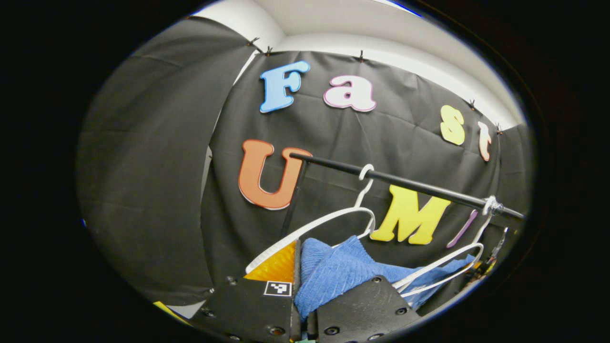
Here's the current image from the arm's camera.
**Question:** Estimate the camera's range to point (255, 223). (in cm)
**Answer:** About 60.9 cm.

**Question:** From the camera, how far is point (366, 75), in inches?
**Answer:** Around 21.3 in.

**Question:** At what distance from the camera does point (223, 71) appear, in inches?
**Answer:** It's 20.1 in away.

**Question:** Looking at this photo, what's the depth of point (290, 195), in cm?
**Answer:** The camera is 57.5 cm from point (290, 195).

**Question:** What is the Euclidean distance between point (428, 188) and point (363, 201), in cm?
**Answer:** Looks like 37.4 cm.

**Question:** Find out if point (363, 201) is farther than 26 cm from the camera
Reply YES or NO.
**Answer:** YES.

